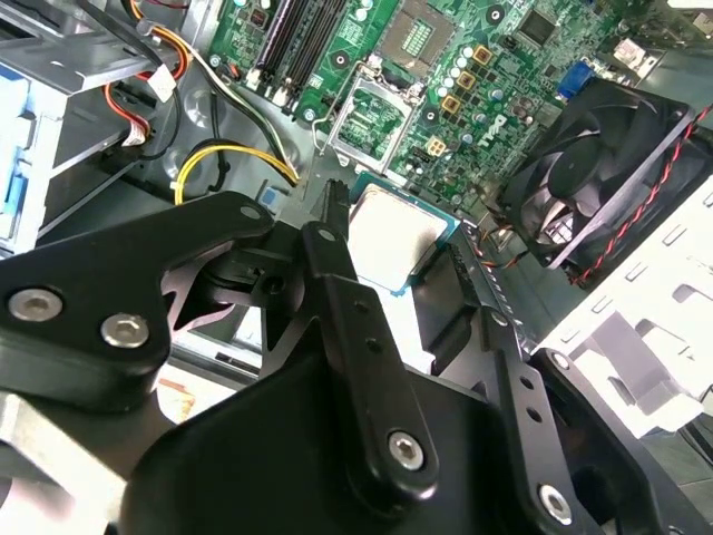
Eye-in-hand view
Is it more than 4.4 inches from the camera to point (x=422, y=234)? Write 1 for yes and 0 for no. 1
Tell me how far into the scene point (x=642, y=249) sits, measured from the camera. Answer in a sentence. It's 7.9 inches away.
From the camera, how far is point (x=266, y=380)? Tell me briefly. About 2.8 inches from the camera.
